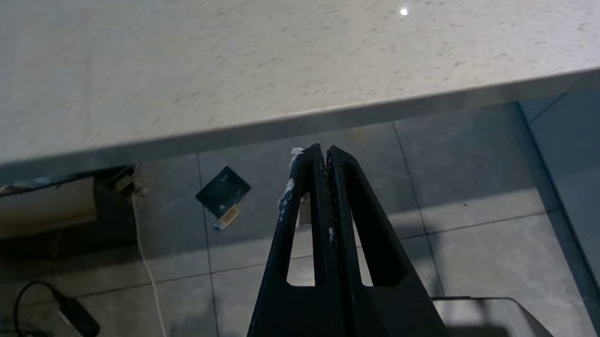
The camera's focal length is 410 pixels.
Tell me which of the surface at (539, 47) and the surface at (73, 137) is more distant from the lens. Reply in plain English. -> I think the surface at (539, 47).
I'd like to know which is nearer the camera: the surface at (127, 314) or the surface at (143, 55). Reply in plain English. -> That would be the surface at (143, 55).
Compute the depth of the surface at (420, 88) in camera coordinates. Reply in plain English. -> It's 13.2 inches away.
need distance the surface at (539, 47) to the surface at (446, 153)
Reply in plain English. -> Close to 35.2 inches.
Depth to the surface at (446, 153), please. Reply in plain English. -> Around 47.9 inches.
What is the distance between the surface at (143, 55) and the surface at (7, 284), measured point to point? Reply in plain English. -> They're about 39.5 inches apart.
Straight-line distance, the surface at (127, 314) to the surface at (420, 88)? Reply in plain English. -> It comes to 39.3 inches.
